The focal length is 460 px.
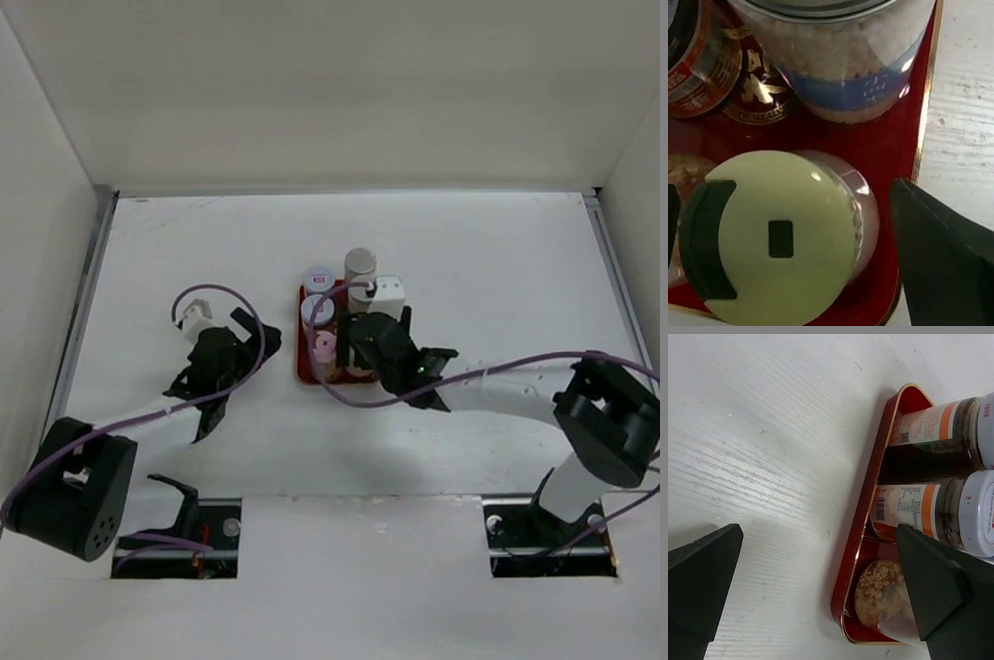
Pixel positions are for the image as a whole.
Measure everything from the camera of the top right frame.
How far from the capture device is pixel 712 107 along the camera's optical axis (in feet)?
0.76

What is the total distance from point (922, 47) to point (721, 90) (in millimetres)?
98

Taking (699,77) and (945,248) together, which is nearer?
(945,248)

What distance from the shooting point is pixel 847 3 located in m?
0.09

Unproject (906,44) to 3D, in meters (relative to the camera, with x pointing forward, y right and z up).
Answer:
(0.125, 0.020, 0.033)

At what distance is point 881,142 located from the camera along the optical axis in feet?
0.73

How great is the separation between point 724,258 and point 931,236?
0.170ft

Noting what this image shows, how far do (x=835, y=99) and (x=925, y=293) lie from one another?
77mm

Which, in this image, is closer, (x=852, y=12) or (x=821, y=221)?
(x=852, y=12)

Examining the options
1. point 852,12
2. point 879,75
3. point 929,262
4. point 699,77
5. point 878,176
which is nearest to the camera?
point 852,12

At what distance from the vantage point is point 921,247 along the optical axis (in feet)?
0.38

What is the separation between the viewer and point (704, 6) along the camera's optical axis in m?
0.17

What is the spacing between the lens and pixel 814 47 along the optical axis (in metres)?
0.11

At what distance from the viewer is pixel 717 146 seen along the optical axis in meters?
0.23

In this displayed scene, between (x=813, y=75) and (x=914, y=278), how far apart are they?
0.06 metres

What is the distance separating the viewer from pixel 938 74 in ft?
0.74

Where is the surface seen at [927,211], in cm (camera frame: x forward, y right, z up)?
(11.3, 2.3, -1.2)

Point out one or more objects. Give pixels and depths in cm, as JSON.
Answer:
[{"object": "cream-capped bottle", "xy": [779, 239], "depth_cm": 11.6}, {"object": "red tray", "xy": [908, 129], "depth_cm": 21.6}]
